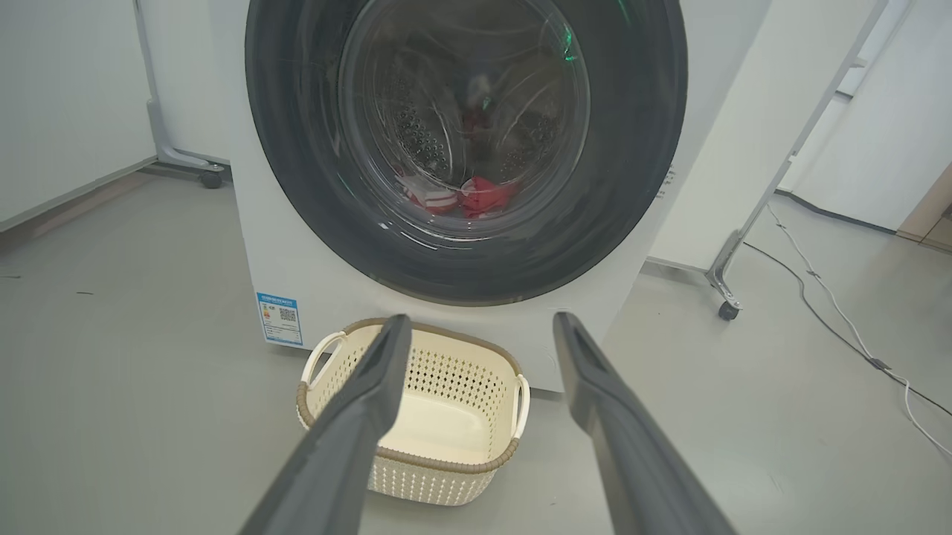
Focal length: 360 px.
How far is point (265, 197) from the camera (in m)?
0.48
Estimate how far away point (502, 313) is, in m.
0.56
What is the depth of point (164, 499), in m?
0.42
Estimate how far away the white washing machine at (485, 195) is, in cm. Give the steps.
Actual span ≈ 56.1 cm
Edge pixels: (237, 195), (673, 195)
Span in the image = 673 - 237 = 436 px
Depth = focal length · actual span / span in the image = 360 · 56.1 / 436 = 46.3 cm
